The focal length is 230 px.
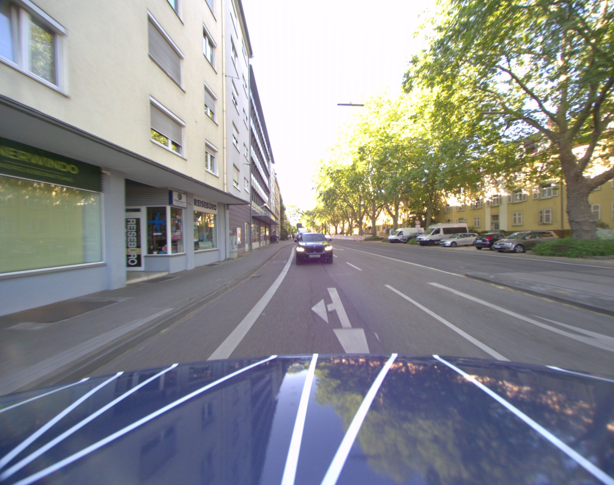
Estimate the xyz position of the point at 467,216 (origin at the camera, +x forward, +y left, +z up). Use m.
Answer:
(38.18, -27.10, 4.36)

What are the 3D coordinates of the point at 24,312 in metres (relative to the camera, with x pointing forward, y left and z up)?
(4.72, 5.40, -1.33)

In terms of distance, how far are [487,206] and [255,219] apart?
34.1 metres

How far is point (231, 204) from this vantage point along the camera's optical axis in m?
12.2

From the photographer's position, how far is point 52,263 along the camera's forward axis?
18.6 feet

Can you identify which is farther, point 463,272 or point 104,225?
point 463,272

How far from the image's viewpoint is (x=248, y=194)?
20.0 meters

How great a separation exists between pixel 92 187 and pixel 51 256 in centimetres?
180

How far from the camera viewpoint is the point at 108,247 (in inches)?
245

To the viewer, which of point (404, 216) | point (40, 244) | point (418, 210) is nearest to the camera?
point (40, 244)

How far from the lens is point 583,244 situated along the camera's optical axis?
41.9 feet

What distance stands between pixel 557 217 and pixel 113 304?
3768 centimetres

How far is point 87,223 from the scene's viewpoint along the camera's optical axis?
628 centimetres

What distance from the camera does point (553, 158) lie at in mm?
20189

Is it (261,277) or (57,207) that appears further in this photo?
(261,277)

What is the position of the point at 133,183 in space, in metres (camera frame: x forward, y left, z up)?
(7.28, 5.25, 1.80)

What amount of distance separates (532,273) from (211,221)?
13.9 m

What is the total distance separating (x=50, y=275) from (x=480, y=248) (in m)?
25.7

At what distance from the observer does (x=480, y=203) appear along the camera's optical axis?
1403 inches

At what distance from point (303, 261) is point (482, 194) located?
36727 millimetres

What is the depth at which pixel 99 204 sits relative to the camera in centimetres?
616

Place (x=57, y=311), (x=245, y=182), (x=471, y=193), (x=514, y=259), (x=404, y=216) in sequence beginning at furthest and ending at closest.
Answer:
(x=404, y=216) > (x=471, y=193) > (x=245, y=182) > (x=514, y=259) > (x=57, y=311)

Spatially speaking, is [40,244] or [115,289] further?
[115,289]
